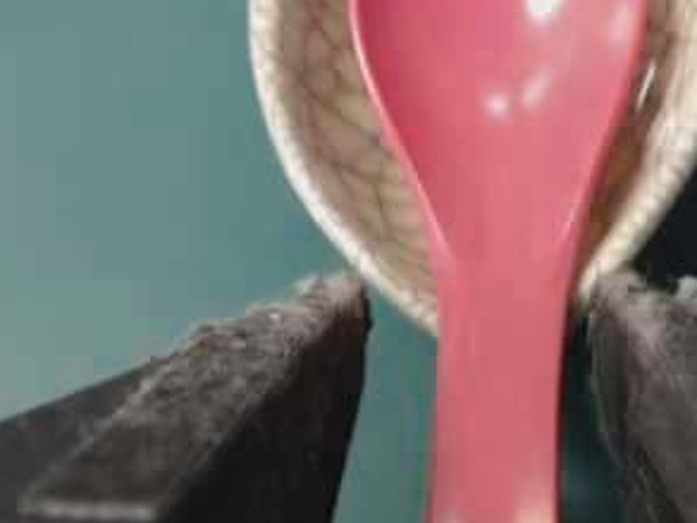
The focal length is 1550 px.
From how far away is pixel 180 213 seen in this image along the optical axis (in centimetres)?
21.8

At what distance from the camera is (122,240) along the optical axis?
0.217 m

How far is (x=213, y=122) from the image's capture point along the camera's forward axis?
0.226 meters

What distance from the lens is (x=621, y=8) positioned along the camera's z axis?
0.189m

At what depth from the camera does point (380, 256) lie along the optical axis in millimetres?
187

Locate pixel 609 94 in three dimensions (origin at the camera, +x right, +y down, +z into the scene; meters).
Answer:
(0.031, -0.020, 0.185)

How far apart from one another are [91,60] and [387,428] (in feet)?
0.258

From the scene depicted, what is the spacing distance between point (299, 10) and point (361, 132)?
0.018 meters

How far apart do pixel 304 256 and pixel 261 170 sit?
0.054 feet

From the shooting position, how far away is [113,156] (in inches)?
8.87

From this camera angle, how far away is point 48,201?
0.223 m

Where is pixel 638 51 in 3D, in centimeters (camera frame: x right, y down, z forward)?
(3.5, -2.6, 18.7)

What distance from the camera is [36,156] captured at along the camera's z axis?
22.8 centimetres

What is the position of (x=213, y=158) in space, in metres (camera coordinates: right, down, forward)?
(-0.019, -0.014, 0.222)

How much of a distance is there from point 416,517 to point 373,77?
0.054 meters

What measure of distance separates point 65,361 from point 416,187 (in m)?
0.055

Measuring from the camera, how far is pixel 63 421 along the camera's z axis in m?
0.111

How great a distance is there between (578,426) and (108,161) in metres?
0.079
